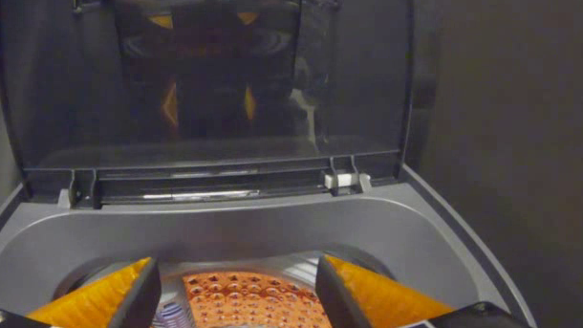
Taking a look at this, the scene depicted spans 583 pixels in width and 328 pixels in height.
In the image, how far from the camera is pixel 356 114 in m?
0.286

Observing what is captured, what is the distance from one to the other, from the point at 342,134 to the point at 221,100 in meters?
0.119

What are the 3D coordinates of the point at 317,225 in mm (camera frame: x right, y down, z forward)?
(24, 61, 270)

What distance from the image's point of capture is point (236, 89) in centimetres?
24.6

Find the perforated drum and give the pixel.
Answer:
(257, 295)

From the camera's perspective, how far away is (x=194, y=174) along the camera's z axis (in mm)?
272

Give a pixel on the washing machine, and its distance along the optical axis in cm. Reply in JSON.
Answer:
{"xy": [237, 233], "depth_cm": 25.4}

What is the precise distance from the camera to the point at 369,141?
30.4 centimetres

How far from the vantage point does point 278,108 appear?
264 mm

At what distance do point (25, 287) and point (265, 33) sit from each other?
0.309 m

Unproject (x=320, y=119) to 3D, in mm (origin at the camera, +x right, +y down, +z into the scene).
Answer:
(27, -46, 280)

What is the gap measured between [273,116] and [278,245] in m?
0.129

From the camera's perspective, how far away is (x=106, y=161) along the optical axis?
0.807 ft

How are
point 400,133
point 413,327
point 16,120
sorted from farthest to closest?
point 400,133 → point 16,120 → point 413,327

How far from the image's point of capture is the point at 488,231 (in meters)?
0.263

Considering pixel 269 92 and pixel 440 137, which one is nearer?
pixel 269 92

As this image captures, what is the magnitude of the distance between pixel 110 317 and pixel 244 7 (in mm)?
233

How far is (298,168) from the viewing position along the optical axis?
11.63 inches

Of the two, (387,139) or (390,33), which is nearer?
(390,33)

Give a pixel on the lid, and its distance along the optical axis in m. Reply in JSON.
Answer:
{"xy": [204, 61], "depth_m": 0.226}
